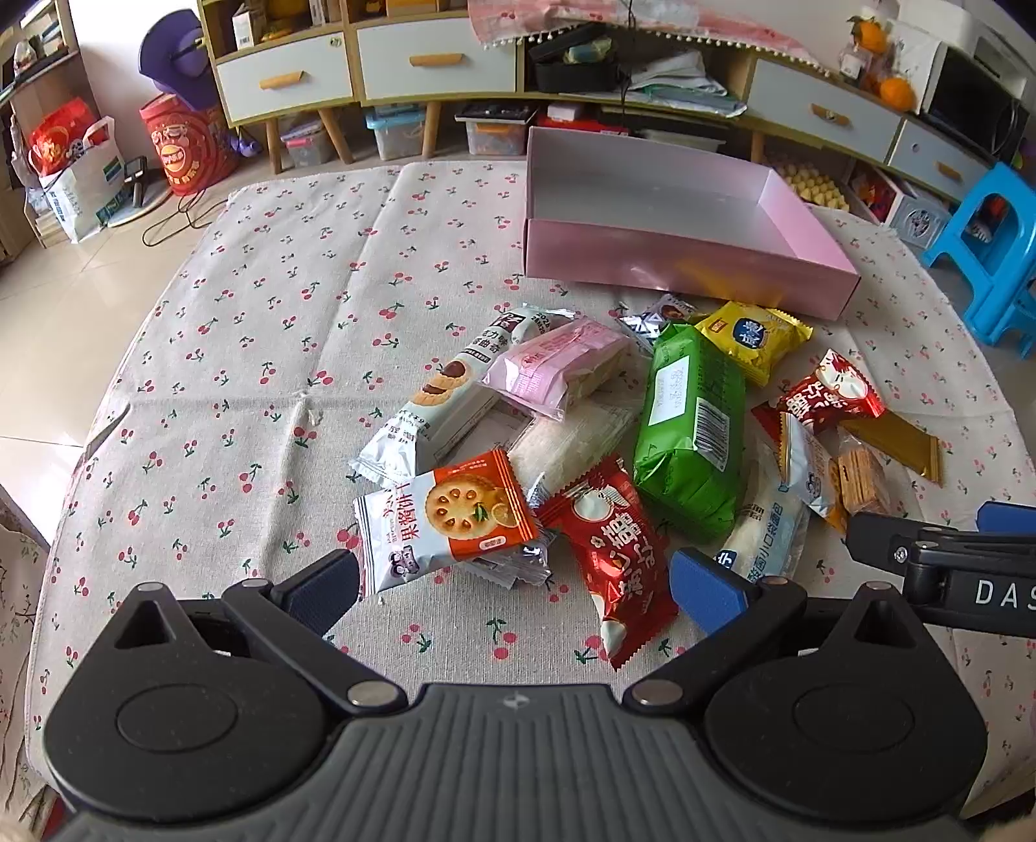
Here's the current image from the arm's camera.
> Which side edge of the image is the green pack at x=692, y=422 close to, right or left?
Right.
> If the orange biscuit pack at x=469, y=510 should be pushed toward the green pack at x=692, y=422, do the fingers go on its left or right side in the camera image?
Left.
